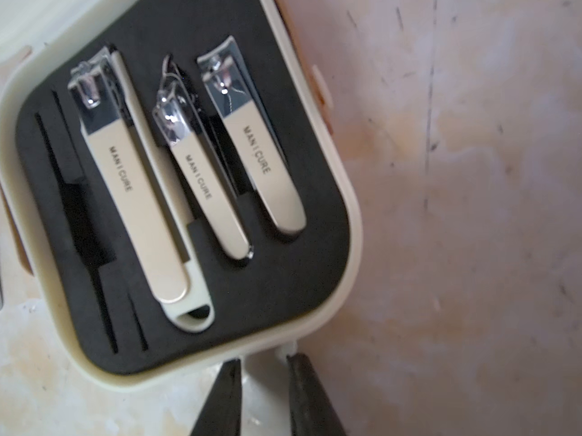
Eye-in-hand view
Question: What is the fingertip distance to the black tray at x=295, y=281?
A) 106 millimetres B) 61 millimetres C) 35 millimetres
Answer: C)

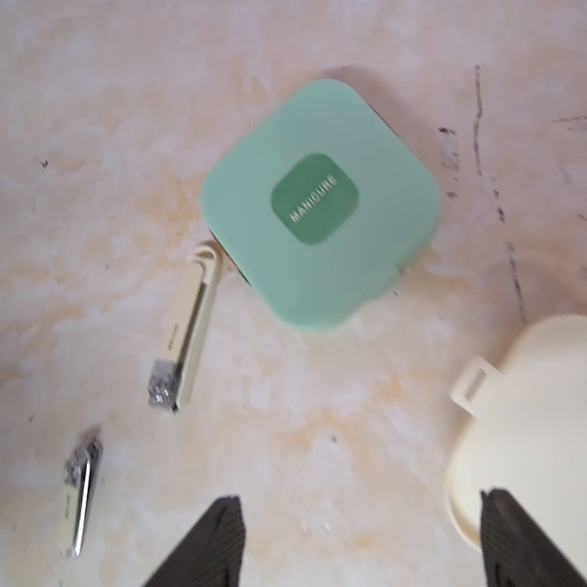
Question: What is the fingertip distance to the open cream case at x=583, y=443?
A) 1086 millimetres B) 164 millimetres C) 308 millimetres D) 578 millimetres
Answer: B)

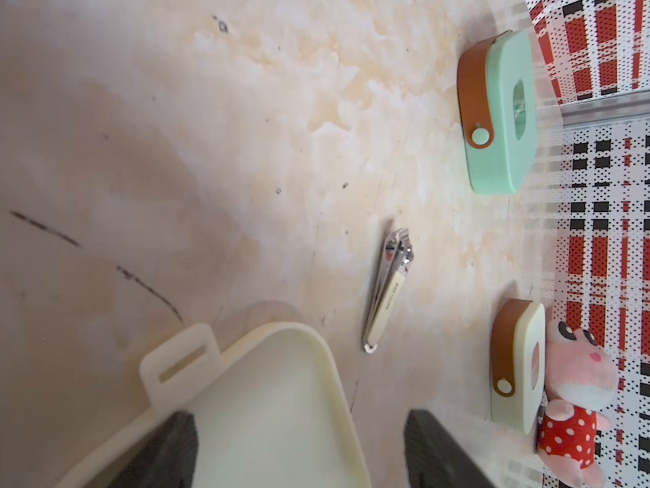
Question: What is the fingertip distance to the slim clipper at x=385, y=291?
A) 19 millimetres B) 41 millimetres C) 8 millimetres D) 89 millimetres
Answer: D)

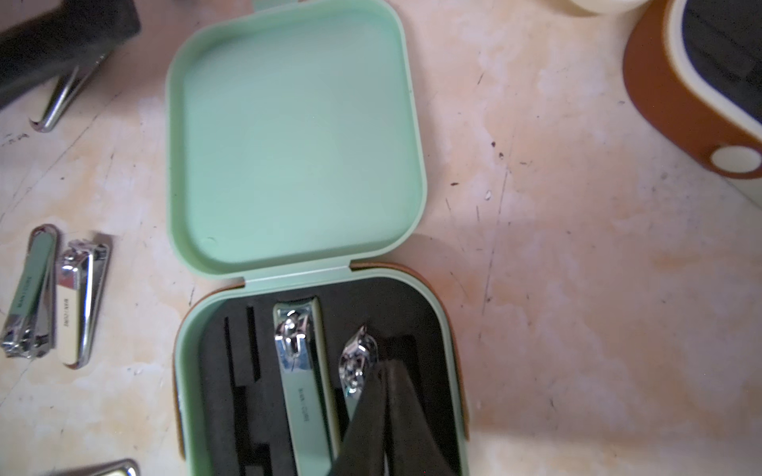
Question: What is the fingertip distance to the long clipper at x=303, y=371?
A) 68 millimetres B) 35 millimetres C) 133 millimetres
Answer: B)

